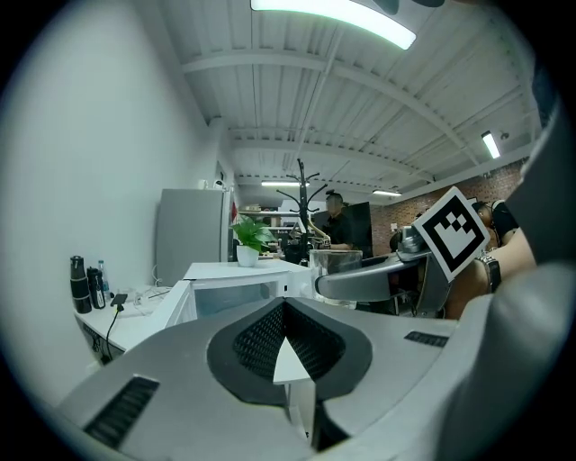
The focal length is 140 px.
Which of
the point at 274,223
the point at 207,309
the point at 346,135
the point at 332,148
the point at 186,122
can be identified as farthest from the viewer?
the point at 274,223

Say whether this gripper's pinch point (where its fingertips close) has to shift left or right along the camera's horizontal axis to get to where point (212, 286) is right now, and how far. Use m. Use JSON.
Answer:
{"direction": "left", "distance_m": 0.218}

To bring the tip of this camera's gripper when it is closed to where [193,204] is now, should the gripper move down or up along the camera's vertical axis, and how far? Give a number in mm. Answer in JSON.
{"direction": "up", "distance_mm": 225}

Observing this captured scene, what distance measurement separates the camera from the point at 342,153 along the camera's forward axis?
7.584ft

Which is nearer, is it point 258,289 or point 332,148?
point 258,289

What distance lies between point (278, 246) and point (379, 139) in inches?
119.72

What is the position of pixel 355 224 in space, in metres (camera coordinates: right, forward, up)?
(1.133, 2.095, 0.076)

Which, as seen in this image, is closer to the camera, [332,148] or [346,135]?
[346,135]

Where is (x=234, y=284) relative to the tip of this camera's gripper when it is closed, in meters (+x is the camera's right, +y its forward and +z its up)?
(-0.164, 0.271, -0.113)

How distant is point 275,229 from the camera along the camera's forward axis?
3472 millimetres

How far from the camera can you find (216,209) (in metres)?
0.892

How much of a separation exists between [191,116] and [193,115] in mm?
70

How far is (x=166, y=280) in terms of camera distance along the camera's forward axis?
74.3cm

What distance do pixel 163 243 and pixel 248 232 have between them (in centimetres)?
77.2

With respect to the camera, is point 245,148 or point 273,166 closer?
point 245,148

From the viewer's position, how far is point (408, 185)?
3494 mm

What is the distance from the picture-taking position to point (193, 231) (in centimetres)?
83.4

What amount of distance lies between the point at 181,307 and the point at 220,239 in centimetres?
72.9

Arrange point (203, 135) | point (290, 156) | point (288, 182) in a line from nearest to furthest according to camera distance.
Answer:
point (203, 135) < point (290, 156) < point (288, 182)

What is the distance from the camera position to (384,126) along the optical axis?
1.610m

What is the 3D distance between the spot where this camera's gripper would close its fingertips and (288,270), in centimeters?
38.9

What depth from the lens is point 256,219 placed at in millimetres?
3644

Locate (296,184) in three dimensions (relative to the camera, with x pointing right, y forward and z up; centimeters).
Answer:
(24.5, 309.7, 106.2)

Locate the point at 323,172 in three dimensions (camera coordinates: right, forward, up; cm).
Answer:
(98.2, 335.0, 149.4)

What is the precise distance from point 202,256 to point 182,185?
0.842 m

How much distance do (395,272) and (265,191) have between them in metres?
3.966

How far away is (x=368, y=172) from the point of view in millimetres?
3110
